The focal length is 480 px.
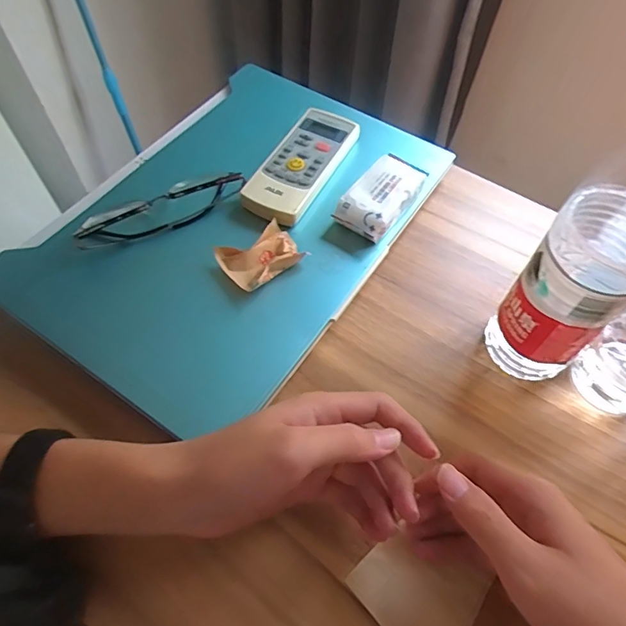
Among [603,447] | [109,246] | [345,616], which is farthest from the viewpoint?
[109,246]

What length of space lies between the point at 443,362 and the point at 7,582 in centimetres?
31.0

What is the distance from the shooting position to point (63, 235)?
40.2cm

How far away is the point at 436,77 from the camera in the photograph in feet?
3.48

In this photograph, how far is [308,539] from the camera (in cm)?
30.1

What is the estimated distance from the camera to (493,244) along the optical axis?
443 mm

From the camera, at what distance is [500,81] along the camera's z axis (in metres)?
1.21

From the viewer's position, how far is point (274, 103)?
564mm

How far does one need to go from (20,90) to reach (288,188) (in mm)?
806

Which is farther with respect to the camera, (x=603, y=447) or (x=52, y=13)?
(x=52, y=13)

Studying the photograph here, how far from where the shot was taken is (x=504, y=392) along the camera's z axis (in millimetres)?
363

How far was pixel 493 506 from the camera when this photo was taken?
249 mm

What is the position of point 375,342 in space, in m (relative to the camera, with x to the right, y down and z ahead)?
(0.050, 0.024, 0.386)

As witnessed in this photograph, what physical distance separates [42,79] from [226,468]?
1.01 metres

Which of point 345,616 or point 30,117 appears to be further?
point 30,117

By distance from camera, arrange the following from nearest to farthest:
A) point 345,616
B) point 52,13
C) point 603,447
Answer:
point 345,616 → point 603,447 → point 52,13

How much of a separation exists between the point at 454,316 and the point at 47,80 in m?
0.97

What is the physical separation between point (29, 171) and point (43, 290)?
0.85m

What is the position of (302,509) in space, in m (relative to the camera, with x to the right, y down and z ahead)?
(-0.007, 0.125, 0.307)

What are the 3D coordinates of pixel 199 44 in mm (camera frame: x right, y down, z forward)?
(-302, -715, 1278)

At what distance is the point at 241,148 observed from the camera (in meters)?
0.56

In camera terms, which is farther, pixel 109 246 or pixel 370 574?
pixel 109 246

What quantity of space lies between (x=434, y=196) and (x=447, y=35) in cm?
70.8
